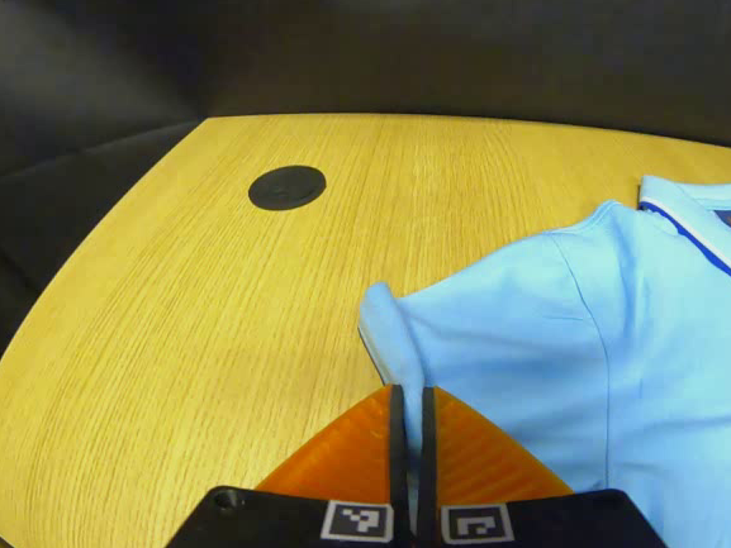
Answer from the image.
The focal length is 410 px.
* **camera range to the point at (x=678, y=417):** 12.4 cm
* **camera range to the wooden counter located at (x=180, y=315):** 19.2 cm
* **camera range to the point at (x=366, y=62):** 29.3 cm
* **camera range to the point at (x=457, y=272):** 19.6 cm
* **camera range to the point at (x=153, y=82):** 30.7 cm
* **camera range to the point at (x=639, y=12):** 20.7 cm
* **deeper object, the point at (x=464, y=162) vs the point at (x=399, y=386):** The point at (x=464, y=162)
